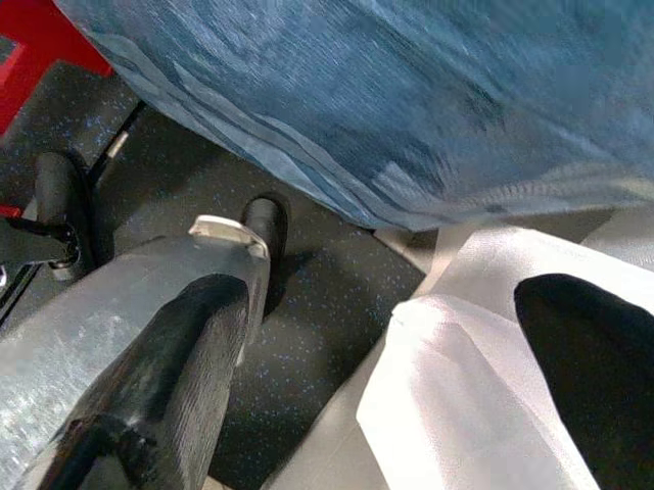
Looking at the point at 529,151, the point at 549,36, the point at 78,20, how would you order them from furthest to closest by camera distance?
the point at 78,20
the point at 529,151
the point at 549,36

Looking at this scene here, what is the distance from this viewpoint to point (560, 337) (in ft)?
0.277

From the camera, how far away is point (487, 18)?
99 millimetres

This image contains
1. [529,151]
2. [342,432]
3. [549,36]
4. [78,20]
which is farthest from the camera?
[342,432]

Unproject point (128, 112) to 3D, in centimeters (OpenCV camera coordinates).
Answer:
(-28.1, -18.0, 58.3)

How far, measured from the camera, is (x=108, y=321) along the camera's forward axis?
12.2 cm

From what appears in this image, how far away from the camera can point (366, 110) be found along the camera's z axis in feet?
0.533

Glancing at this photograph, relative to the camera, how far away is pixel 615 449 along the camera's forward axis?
70 mm

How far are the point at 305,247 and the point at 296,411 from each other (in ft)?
0.903

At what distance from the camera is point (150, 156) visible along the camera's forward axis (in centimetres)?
59.7

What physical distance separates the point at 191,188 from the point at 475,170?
1.675 feet

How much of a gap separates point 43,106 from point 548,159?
0.661m

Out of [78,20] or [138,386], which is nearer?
[138,386]

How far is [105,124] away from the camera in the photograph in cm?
58.5

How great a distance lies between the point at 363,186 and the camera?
25.2 cm

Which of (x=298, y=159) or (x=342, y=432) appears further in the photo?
(x=342, y=432)

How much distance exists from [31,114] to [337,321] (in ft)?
1.745

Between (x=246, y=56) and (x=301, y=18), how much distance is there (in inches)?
1.75

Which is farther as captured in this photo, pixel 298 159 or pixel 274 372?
pixel 274 372

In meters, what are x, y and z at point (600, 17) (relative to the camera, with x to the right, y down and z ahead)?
(0.056, -0.046, 0.085)

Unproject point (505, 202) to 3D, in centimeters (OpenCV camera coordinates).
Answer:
(9.5, -2.0, 21.9)

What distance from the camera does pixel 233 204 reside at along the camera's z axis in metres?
0.612

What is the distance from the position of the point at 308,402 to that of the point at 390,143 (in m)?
0.584
